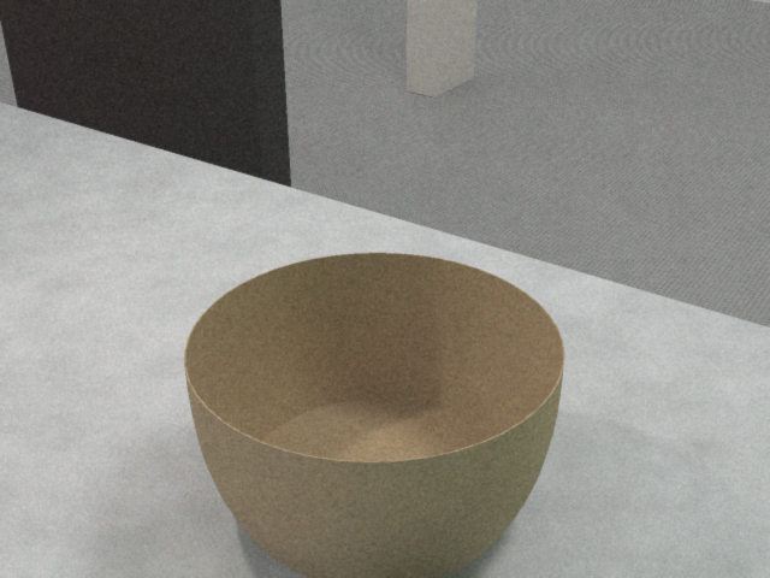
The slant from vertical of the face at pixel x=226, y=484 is 9 deg.
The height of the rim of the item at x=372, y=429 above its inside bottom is 0.119 m.
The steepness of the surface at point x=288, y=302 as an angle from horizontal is 87 deg.
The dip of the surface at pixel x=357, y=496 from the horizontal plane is 88 deg.
